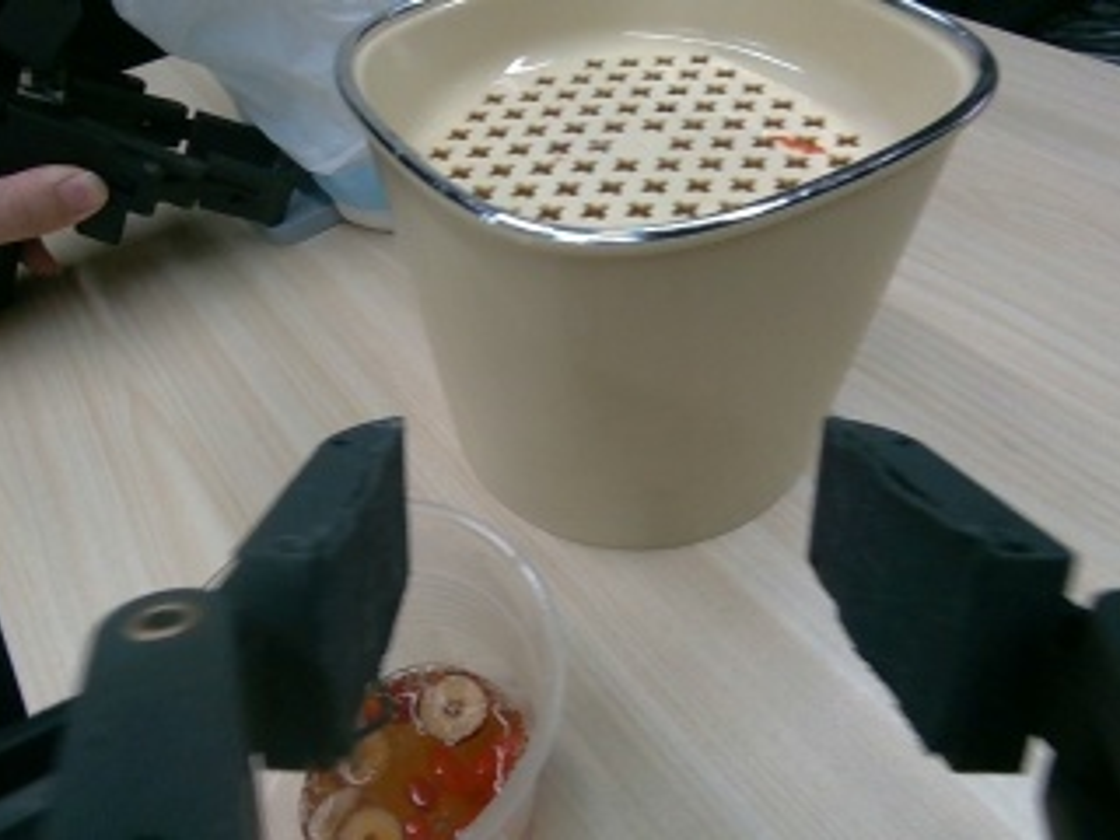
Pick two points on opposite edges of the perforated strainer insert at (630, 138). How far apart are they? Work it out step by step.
Real size ≈ 12.1 cm
Opposite edges: (435, 138), (869, 138)
Size in pixels = 869 − 435 = 434 px
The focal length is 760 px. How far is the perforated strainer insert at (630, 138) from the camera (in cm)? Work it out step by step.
Distance from the camera = focal length × real size / size in pixels = 760 × 12.1 / 434 = 21.2 cm
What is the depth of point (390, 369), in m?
0.305
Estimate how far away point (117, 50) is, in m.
0.360
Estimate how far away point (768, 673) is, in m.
0.216
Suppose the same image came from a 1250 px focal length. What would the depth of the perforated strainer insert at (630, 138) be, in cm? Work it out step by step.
Distance from the camera = focal length × real size / size in pixels = 1250 × 12.1 / 434 = 34.9 cm
